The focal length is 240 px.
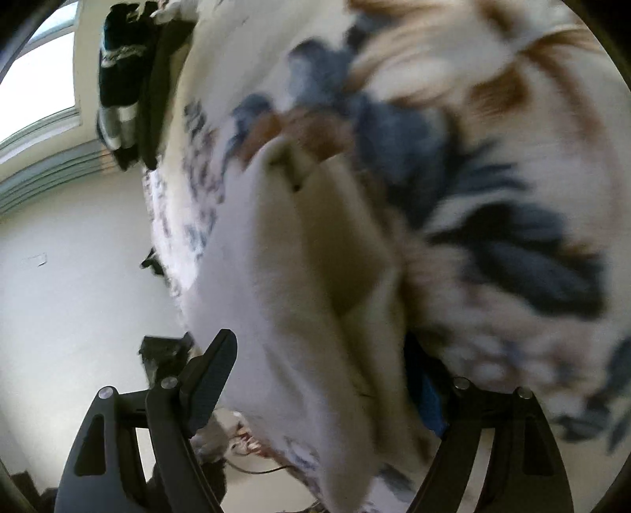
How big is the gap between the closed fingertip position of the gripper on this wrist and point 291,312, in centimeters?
4.6

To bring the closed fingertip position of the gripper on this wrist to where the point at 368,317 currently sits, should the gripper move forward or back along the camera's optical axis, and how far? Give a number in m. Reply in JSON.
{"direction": "back", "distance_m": 0.037}

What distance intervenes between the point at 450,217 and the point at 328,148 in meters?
0.062

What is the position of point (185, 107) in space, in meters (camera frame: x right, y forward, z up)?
(-0.178, 0.245, 0.222)

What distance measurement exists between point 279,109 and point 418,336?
0.138 meters

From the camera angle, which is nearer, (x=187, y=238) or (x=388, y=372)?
(x=388, y=372)

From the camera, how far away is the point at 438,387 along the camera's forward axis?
0.237ft

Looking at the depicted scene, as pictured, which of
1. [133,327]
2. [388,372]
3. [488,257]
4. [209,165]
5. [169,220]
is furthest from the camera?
[133,327]

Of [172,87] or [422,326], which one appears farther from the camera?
[172,87]

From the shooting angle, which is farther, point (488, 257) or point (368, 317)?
point (368, 317)

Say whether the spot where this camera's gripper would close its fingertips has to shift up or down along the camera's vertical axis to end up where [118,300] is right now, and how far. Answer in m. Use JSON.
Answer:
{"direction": "down", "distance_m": 0.223}

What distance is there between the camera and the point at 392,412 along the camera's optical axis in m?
0.088

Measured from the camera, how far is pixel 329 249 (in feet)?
0.327

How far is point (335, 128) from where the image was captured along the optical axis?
0.094 meters

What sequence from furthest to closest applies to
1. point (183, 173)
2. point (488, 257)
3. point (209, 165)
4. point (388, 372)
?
1. point (183, 173)
2. point (209, 165)
3. point (388, 372)
4. point (488, 257)

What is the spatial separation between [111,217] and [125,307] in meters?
0.784

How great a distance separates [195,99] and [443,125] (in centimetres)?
28.4

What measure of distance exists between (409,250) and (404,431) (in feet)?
0.270

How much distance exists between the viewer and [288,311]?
0.292 ft

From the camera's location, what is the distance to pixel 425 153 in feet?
0.228

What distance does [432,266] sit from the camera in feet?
0.263

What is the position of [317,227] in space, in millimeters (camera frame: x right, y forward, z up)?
(2, 99, 17)

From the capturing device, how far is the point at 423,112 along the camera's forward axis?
6.4cm

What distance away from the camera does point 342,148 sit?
9.5cm

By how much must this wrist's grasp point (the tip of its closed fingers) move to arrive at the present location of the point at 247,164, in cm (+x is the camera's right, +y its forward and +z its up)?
(-4.8, 2.7, 11.0)

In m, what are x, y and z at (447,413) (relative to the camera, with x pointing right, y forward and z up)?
(0.046, 0.063, -0.050)

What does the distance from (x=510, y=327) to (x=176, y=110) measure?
449mm
